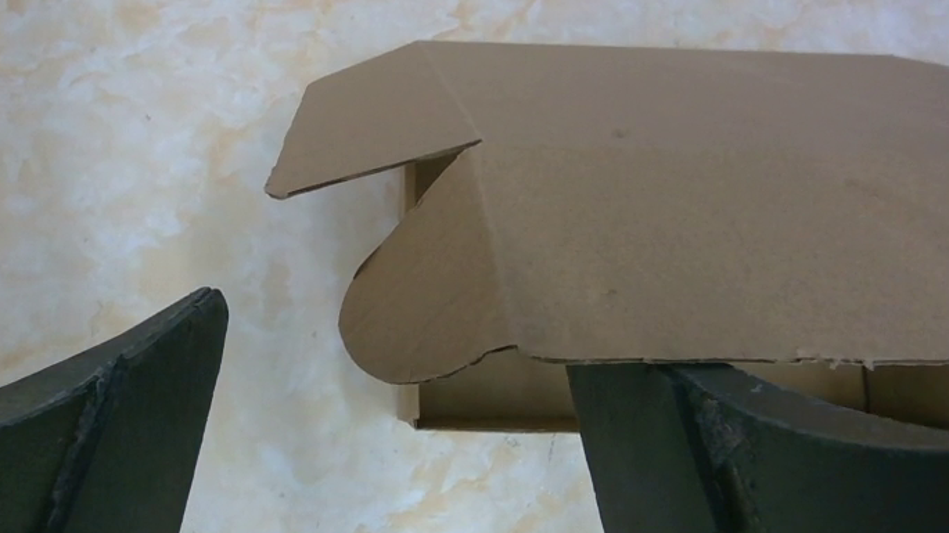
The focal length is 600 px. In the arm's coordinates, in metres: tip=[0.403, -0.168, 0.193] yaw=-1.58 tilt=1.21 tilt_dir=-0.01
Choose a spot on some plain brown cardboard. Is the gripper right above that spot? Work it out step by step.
Plain brown cardboard: at (660, 258)
Where the gripper would land: (385, 376)
Offset right in the picture: about 0.052 m
Offset up in the picture: about 0.001 m
Picture right, in the arm's axes = (cos(yaw), sin(yaw)) = (cos(-1.58), sin(-1.58)) = (-0.009, -1.000)
Picture up, in the arm's axes = (-sin(yaw), cos(yaw)) = (1.000, -0.009)
Move = offset right * picture right + offset up * picture up = 0.052 * (-0.009, -1.000) + 0.001 * (1.000, -0.009) = (0.001, -0.052) m
Target = tip + move = (0.403, -0.168) + (0.001, -0.052) = (0.404, -0.220) m
Length of the move = sqrt(0.001^2 + (-0.052)^2) = 0.052 m
Lined up (within 0.02 m)? 0.052 >= 0.02, so no
